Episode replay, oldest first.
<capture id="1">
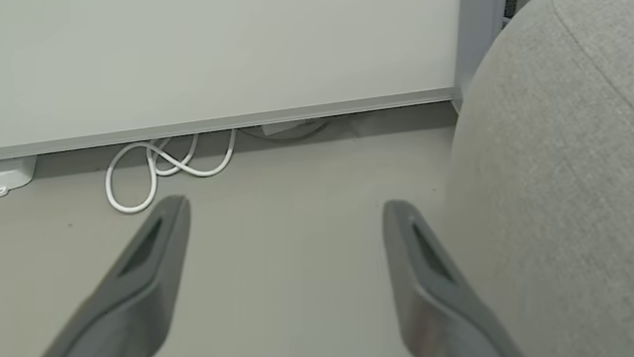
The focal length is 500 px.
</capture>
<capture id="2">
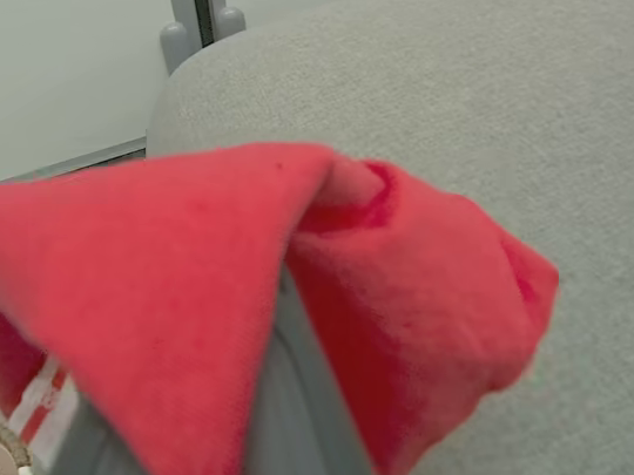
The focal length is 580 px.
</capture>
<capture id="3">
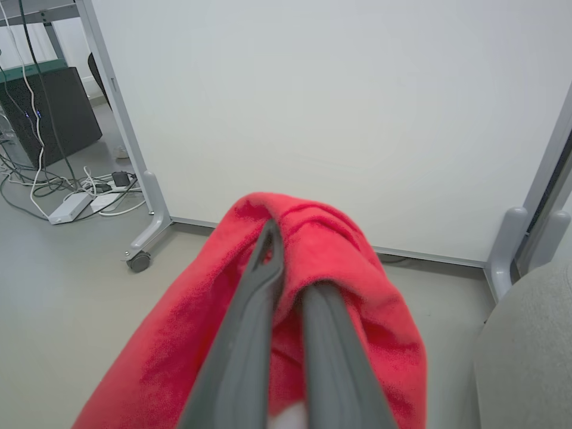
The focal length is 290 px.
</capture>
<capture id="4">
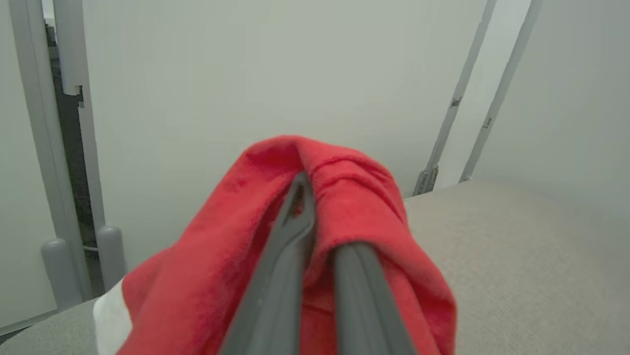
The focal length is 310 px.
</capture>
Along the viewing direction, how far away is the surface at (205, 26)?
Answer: 479 mm
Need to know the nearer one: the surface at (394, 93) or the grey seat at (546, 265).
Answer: the grey seat at (546, 265)
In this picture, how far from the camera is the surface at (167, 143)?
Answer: 542 mm
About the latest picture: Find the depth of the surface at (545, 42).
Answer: 769 mm
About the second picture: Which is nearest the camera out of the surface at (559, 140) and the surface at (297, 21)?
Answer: the surface at (559, 140)
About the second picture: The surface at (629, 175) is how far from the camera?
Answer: 294 mm
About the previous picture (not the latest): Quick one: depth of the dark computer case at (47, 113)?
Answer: 1553 mm
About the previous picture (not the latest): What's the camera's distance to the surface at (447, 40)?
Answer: 483 mm
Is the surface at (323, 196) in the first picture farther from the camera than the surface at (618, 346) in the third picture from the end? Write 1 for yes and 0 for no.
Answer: 1
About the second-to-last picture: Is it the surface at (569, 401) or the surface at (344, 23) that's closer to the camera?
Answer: the surface at (569, 401)
